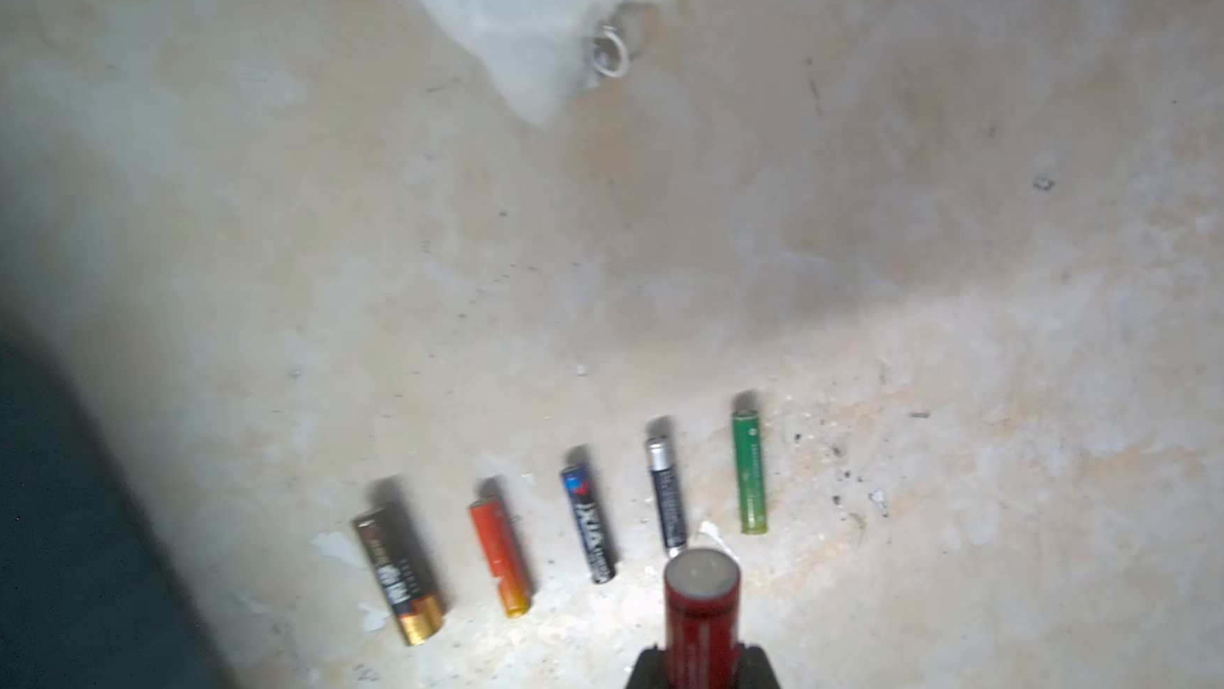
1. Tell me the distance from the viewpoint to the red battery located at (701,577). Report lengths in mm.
Roughly 77 mm.
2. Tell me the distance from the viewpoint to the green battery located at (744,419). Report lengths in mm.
Roughly 167 mm.
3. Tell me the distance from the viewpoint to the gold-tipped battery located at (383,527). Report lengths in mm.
Roughly 167 mm.
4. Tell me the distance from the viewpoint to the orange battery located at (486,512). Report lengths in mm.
Roughly 170 mm.
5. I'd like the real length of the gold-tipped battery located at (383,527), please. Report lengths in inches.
Around 1.9 in, longest side.
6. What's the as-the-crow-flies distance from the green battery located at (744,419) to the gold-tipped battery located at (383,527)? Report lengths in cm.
Around 13.3 cm.
